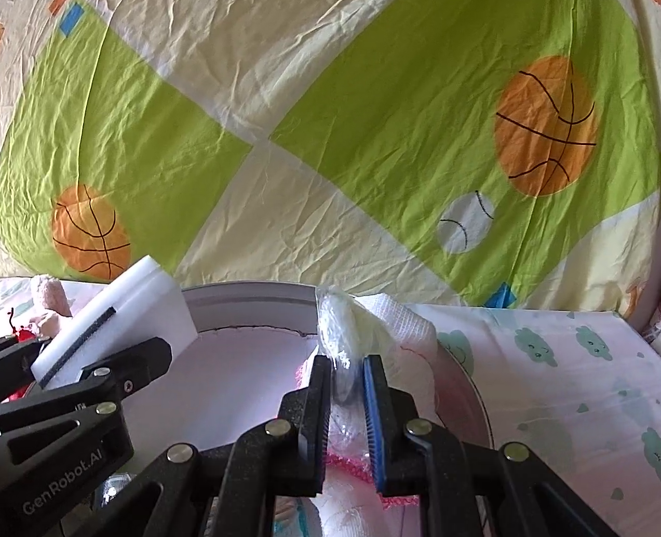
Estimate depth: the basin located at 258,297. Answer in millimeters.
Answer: Around 266 millimeters
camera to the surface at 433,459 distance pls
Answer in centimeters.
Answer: Around 6.1 centimeters
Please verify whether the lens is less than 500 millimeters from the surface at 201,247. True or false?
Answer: True
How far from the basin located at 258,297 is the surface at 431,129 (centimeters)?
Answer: Around 22.8 centimeters
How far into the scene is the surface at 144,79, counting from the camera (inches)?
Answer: Around 9.5 inches
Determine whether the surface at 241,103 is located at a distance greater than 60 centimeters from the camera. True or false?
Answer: False
